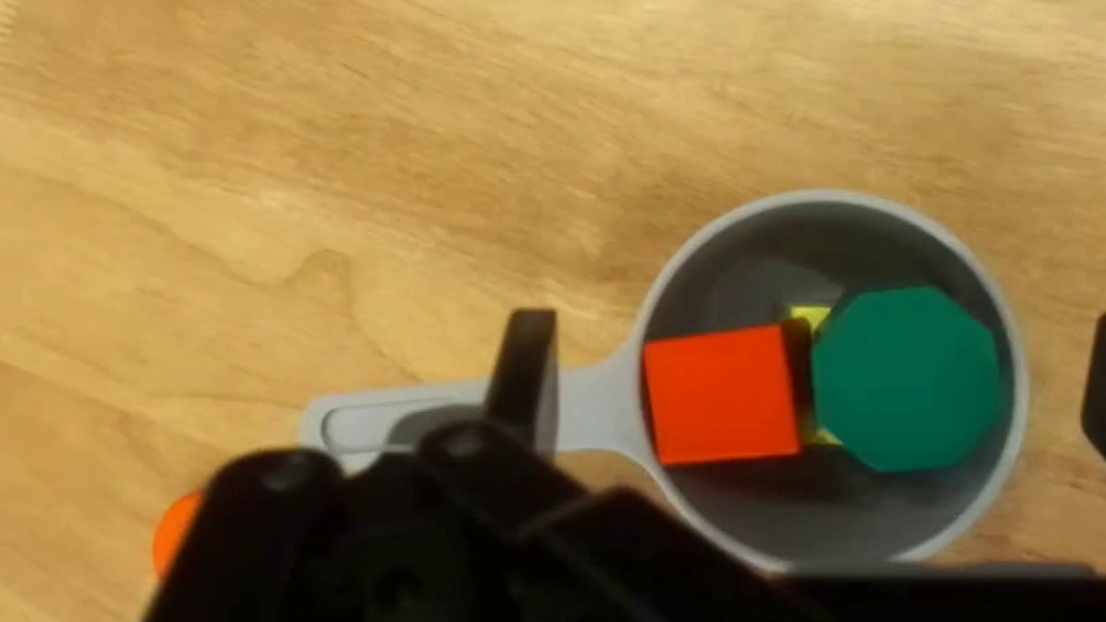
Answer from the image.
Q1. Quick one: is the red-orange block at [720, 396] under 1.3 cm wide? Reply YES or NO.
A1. NO

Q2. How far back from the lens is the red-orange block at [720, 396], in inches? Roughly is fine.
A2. about 9 in

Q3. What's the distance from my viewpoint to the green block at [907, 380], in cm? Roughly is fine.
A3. about 21 cm

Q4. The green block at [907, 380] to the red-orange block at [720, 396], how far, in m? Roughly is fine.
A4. about 0.04 m

